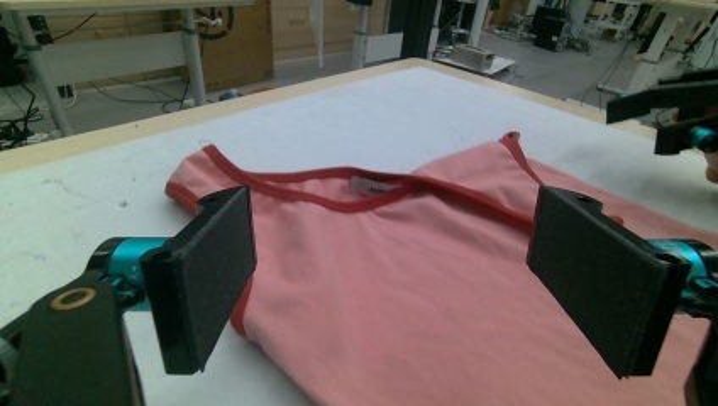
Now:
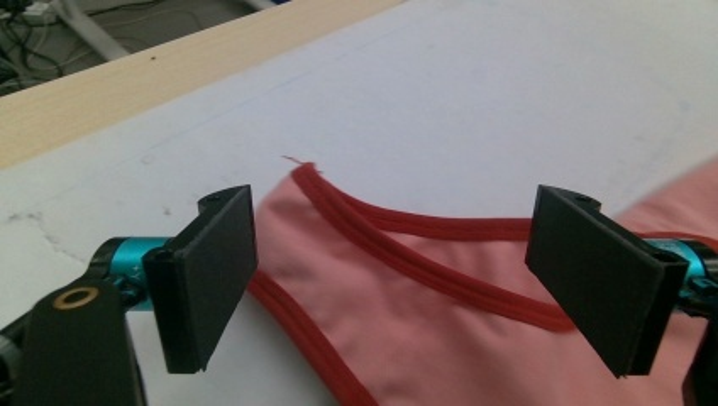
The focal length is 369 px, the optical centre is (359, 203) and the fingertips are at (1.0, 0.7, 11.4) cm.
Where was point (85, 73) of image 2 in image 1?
[88, 134]
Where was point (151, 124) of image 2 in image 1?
[130, 146]
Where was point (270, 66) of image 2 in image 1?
[204, 123]
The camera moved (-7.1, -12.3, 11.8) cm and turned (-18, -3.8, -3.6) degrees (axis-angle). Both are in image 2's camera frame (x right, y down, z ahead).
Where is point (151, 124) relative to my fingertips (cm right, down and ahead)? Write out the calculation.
Same point in image 1: (130, 146)
Lens distortion: small
Without the rotation = (130, 146) rotated by (18, 3.8, 3.6) degrees = (148, 7)
Parallax in y = 7 - 124 = -117 px
Pixels from centre = 7 - 203 = -196 px
Depth = (focal length * move down - pixels from centre * move ahead) / parallax = (369 * (-12.3) - (-196) * 11.8) / (-117) = (-4538.7 - (-2312.8)) / (-117) = -2225.9 / (-117) = 19.0 cm
Right of the camera = (x - centre x) * depth / focal length = (151 - 359) * 19.0 / 369 = -10.7 cm
Down from the camera = (y - centre y) * depth / focal length = (124 - 203) * 19.0 / 369 = -4.1 cm
Offset = (right, down, depth) - fingertips = (-10.7, -4.1, 19.0) - (1.0, 0.7, 11.4) = (-11.7, -4.8, 7.6) cm
Would closing now pinch that exact spot? no
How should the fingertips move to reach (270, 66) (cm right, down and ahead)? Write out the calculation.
Same point in image 1: (204, 123)
Lens distortion: small
Without the rotation = (204, 123) rotated by (18, 3.8, 3.6) degrees = (224, -18)
Parallax in y = -18 - 66 = -84 px
Pixels from centre = -18 - 203 = -221 px
Depth = (focal length * move down - pixels from centre * move ahead) / parallax = (369 * (-12.3) - (-221) * 11.8) / (-84) = (-4538.7 - (-2607.8)) / (-84) = -1930.9 / (-84) = 23.0 cm
Right of the camera = (x - centre x) * depth / focal length = (270 - 359) * 23.0 / 369 = -5.5 cm
Down from the camera = (y - centre y) * depth / focal length = (66 - 203) * 23.0 / 369 = -8.5 cm
Offset = (right, down, depth) - fingertips = (-5.5, -8.5, 23.0) - (1.0, 0.7, 11.4) = (-6.5, -9.2, 11.6) cm
Would closing now pinch that exact spot? no
